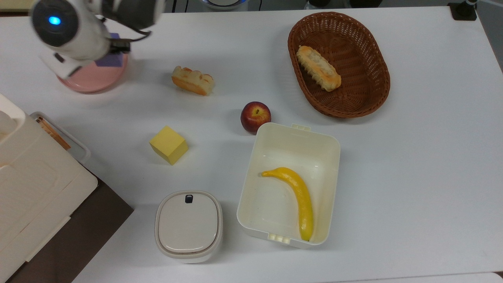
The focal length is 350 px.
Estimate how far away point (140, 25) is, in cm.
58.8
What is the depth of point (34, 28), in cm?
51.4
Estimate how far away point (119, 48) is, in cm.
81.5
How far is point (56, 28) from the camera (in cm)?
51.3
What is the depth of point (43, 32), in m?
0.513
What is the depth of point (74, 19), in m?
0.513
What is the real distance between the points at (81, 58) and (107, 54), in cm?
9.7
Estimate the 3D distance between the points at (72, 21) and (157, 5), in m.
0.135
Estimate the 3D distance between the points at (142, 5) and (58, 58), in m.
0.214
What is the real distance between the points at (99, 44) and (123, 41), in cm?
15.9
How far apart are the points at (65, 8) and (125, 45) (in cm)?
26.3
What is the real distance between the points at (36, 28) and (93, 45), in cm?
8.9
